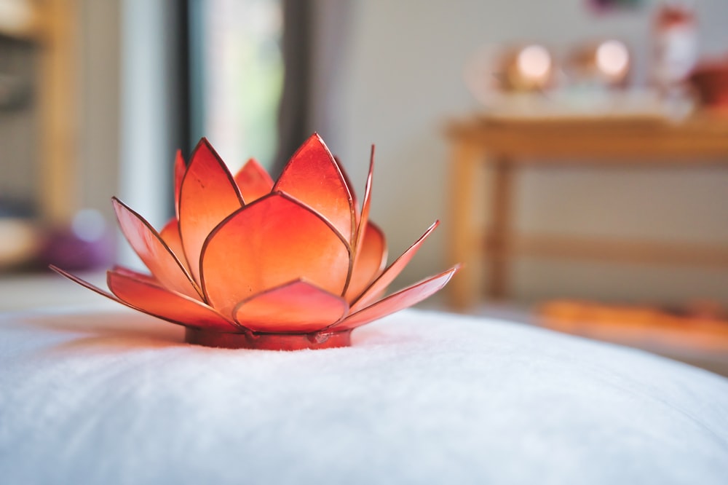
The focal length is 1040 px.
Counting whichever dimension is longest, which is bigger, the flower base at (269,339) or the lotus flower candle holder at (264,257)?

That would be the lotus flower candle holder.

Tell me the distance from the viewpoint to the lotus flower candle holder at (264,257).

I'd say 325 millimeters.

